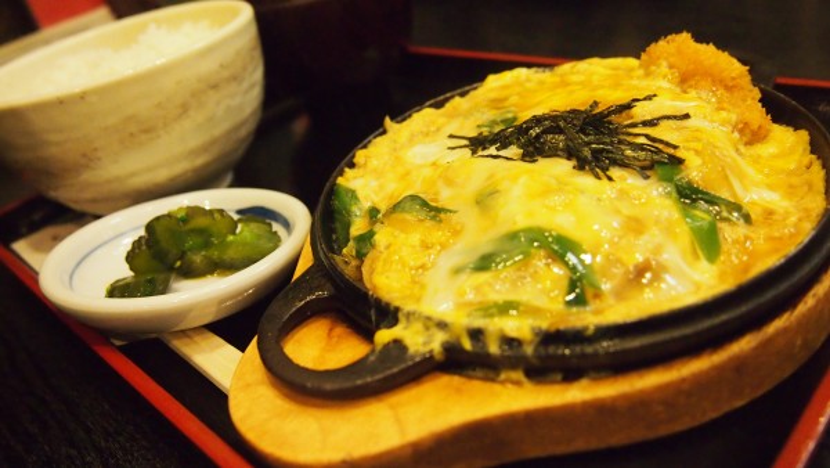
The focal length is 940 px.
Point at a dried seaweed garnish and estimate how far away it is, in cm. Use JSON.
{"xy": [583, 139], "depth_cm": 30.5}
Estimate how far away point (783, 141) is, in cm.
31.9
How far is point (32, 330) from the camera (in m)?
0.401
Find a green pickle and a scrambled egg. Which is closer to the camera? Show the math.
Green pickle: pixel (192, 248), depth ≈ 37.0 cm
Scrambled egg: pixel (576, 200), depth ≈ 27.9 cm
Depths: 27.9 < 37.0
Closer: scrambled egg
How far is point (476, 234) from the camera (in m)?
0.287
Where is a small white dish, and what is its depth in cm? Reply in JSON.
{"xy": [186, 297], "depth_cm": 33.7}
